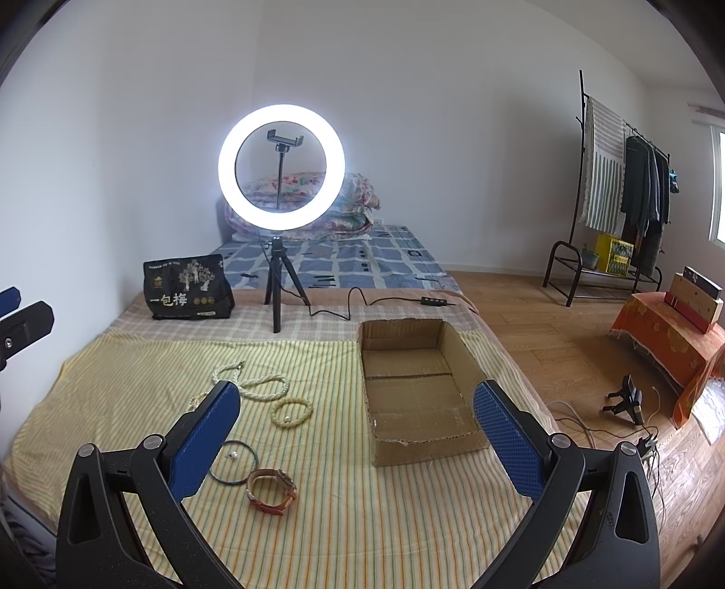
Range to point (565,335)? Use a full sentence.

The z-distance from the camera to point (565,335) is 115.8 cm.

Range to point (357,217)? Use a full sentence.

The z-distance from the camera to point (357,217) is 128.8 cm.

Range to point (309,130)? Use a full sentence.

The z-distance from the camera to point (309,130) is 44.0 cm.

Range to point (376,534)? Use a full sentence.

The z-distance from the camera to point (376,534) is 22.0 cm.

